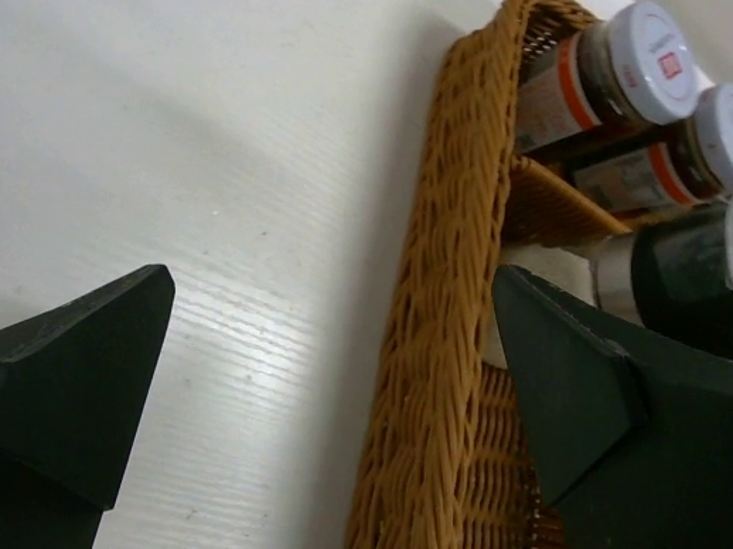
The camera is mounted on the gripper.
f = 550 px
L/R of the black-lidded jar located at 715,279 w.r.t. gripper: right
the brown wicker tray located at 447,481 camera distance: 188 mm
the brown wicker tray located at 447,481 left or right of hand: right
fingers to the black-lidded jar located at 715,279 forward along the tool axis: 16 mm
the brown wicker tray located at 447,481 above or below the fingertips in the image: below
